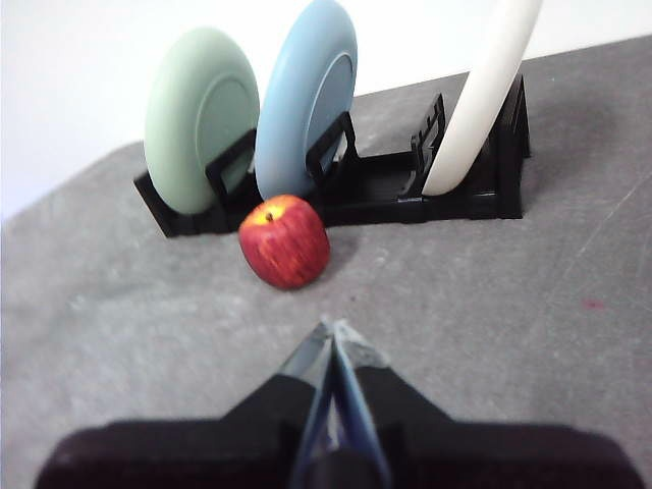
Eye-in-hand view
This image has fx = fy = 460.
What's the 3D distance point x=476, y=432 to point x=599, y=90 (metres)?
Close to 0.566 m.

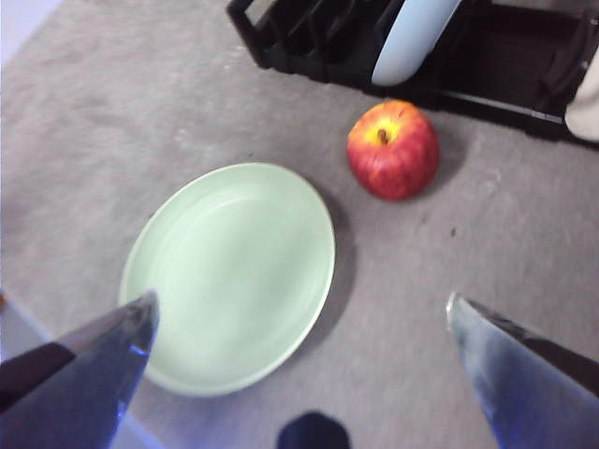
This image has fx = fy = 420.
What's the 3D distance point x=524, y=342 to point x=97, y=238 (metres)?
Close to 0.450 m.

